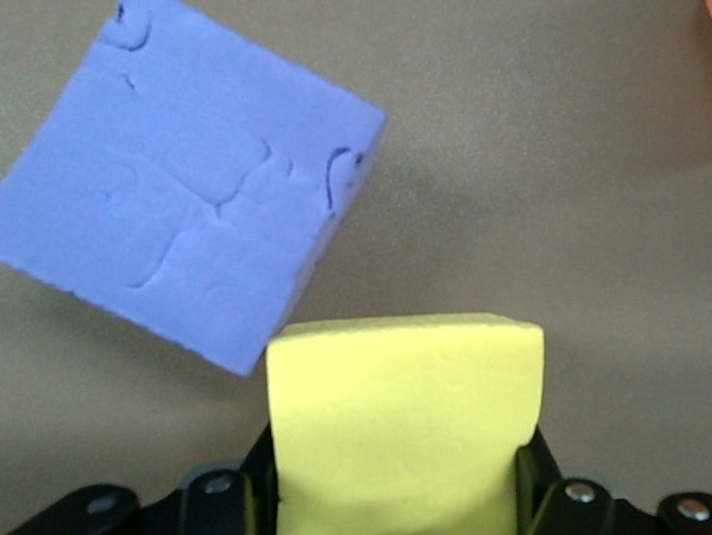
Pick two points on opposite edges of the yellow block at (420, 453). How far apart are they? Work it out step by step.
Real span ≈ 4.8 cm
Edges: (276, 453), (513, 453)
Span in pixels = 513 - 276 = 237 px
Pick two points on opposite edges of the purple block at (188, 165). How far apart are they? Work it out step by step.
Real span ≈ 5.9 cm
Edges: (111, 309), (254, 44)
Span in pixels = √((254 - 111)² + (309 - 44)²) = 301 px
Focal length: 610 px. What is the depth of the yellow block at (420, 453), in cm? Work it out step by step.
Distance from the camera = focal length · real span / span in pixels = 610 · 4.8 / 237 = 12.4 cm
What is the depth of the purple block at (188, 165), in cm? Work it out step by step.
Distance from the camera = focal length · real span / span in pixels = 610 · 5.9 / 301 = 12.0 cm
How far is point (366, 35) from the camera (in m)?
0.192
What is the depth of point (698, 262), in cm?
20.6
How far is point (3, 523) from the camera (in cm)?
16.0
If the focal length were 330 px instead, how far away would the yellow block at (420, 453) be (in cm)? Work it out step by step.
Distance from the camera = focal length · real span / span in pixels = 330 · 4.8 / 237 = 6.7 cm
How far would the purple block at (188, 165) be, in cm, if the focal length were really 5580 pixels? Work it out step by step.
Distance from the camera = focal length · real span / span in pixels = 5580 · 5.9 / 301 = 109.4 cm
